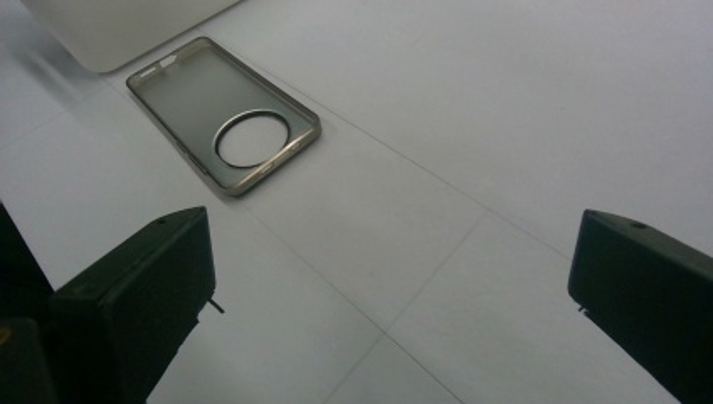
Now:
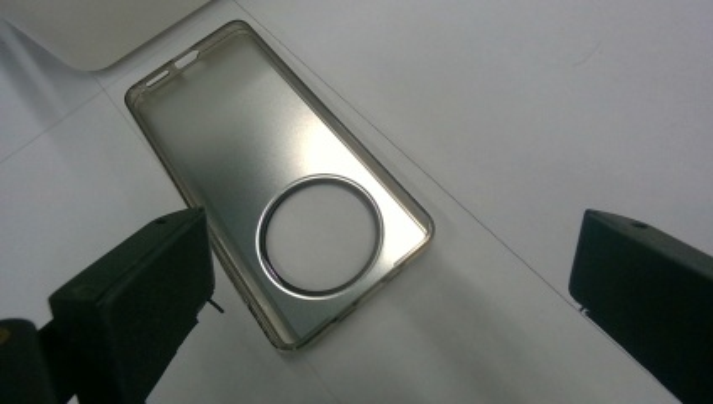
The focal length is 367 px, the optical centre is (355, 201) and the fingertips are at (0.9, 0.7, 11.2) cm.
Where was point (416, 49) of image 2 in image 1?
[315, 45]
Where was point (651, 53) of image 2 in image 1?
[454, 34]
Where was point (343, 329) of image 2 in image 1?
[266, 186]
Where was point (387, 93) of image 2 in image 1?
[296, 67]
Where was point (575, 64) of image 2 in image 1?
[411, 43]
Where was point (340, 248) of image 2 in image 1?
[265, 144]
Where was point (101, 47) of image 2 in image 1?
[110, 55]
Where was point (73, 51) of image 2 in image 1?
[91, 56]
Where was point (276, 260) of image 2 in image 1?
[225, 156]
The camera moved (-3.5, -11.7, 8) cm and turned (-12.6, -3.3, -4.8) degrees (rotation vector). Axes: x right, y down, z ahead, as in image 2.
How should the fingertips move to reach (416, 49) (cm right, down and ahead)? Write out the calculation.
Same point in image 1: (315, 45)
Lens distortion: small
Without the rotation = (315, 45) rotated by (12.6, 3.3, 4.8) degrees = (351, -63)
Disparity in y = -63 - 49 = -112 px
Pixels from centre = -63 - 201 = -264 px
Depth = (focal length · move down - pixels from centre · move ahead) / disparity = (367 · (-11.7) - (-264) · 8) / (-112) = (-4293.9 - (-2112)) / (-112) = -2181.9 / (-112) = 19.5 cm
Right of the camera = (x - centre x) · depth / focal length = (416 - 355) · 19.5 / 367 = 3.2 cm
Down from the camera = (y - centre y) · depth / focal length = (49 - 201) · 19.5 / 367 = -8.1 cm
From the fingertips = (right, down, depth) - fingertips = (3.2, -8.1, 19.5) - (0.9, 0.7, 11.2) = (2.3, -8.8, 8.3) cm
Between the fingers? no
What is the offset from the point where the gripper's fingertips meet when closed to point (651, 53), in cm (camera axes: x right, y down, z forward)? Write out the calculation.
Same point in image 1: (454, 34)
Lens distortion: small
Without the rotation = (454, 34) rotated by (12.6, 3.3, 4.8) degrees = (512, -69)
Disparity in x = 512 - 651 = -139 px
Pixels from centre = 512 - 355 = 157 px
Depth = (focal length · move right - pixels from centre · move ahead) / disparity = (367 · (-3.5) - 157 · 8) / (-139) = (-1284.5 - 1256) / (-139) = -2540.5 / (-139) = 18.3 cm
Right of the camera ≈ 14.9 cm
Down from the camera ≈ -7.5 cm
From the fingertips = (right, down, depth) - fingertips = (14.9, -7.5, 18.3) - (0.9, 0.7, 11.2) = (14.0, -8.2, 7.1) cm
Between the fingers? no
